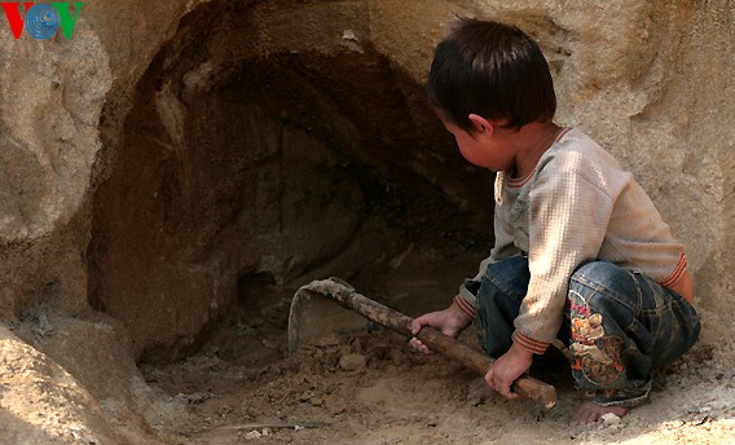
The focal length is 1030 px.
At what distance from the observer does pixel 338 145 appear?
130 inches

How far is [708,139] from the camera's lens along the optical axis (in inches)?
88.2

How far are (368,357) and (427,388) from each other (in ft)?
0.78

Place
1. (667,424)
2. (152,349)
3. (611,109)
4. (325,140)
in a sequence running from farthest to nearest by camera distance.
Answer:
(325,140) > (152,349) > (611,109) > (667,424)

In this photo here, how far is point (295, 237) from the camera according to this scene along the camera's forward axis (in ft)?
11.0

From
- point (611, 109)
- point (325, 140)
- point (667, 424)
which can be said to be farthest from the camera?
point (325, 140)

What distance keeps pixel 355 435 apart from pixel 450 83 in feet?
2.34

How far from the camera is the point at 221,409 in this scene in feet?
7.34

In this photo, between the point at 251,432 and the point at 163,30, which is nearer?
the point at 251,432

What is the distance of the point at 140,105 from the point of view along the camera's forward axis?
8.56 ft

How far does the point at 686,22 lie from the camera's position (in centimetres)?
230

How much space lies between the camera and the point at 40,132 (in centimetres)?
211

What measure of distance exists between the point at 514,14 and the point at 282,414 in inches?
41.2

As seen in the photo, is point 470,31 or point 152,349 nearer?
point 470,31

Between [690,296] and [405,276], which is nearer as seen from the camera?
[690,296]

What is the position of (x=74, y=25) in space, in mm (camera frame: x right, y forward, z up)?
(-628, 2200, 423)

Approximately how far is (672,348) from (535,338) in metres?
0.28

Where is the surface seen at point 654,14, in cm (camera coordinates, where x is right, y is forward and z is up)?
(64, 229, 46)

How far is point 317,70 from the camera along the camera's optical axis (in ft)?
9.49

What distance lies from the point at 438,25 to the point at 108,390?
1155 millimetres

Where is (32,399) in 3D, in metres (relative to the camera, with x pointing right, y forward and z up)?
(-0.50, 1.54, -0.26)

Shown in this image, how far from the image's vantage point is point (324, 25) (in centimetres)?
270

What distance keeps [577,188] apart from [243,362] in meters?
1.41
